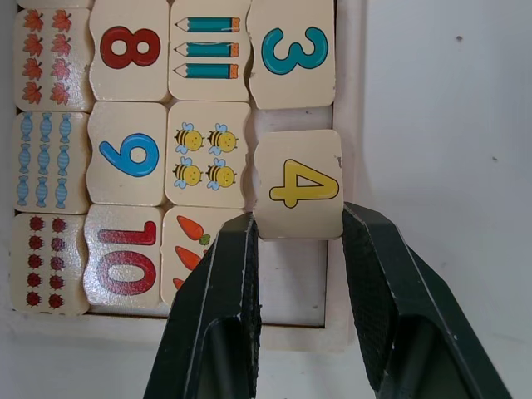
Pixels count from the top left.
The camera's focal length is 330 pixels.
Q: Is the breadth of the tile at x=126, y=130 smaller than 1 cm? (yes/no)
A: No
